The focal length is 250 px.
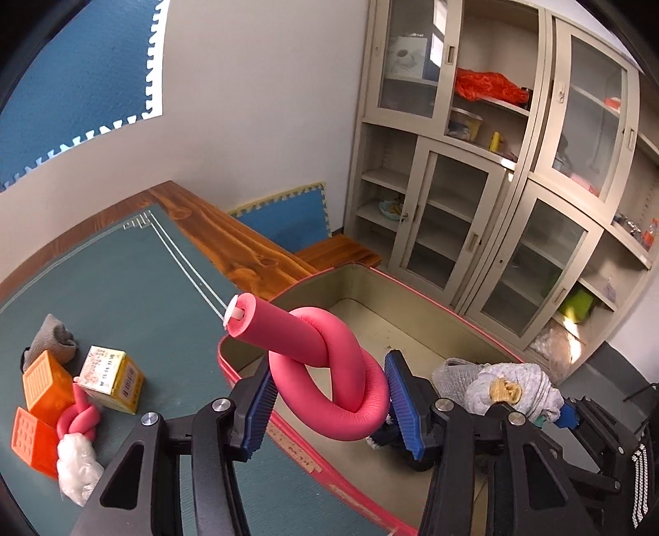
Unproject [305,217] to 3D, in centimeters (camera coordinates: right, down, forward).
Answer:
(-13.0, -34.6, 116.7)

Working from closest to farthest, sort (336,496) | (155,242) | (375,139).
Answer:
(336,496), (155,242), (375,139)

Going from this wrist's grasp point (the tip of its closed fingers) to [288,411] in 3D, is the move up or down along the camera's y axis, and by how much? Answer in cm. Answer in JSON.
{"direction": "down", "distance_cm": 6.7}

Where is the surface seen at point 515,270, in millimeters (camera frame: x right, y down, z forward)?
(1029, -109, 1162)

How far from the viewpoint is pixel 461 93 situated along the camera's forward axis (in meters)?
0.728

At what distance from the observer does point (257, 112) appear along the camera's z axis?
2.351 ft

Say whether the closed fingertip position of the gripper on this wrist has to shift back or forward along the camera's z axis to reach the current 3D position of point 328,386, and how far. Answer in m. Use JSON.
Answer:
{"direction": "forward", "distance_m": 0.087}

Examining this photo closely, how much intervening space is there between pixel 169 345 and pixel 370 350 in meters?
0.213

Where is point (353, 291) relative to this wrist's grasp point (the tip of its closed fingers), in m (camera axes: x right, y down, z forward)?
(0.024, -0.033, 0.162)

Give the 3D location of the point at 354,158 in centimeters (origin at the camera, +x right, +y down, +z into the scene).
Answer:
(11.9, -70.8, 123.9)

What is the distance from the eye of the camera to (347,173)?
4.256ft

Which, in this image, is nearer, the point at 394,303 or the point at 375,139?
the point at 394,303

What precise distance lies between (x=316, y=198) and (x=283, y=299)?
1.044 m

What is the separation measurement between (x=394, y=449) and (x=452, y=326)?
127mm

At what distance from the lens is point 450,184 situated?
1302 millimetres

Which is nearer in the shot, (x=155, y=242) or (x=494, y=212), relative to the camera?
(x=155, y=242)

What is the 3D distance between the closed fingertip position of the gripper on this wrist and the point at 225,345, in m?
0.091

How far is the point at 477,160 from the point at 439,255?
0.771 meters

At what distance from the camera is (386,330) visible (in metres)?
0.272

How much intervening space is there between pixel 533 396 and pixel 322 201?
48.37 inches

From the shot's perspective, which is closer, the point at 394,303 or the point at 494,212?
the point at 394,303

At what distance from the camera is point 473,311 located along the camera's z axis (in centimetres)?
123.7

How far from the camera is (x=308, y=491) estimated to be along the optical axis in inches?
5.77

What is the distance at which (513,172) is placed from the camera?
0.776m

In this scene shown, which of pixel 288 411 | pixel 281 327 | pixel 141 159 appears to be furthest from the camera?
pixel 141 159

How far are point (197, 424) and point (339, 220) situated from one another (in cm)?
150.0

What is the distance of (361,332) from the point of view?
0.268 meters
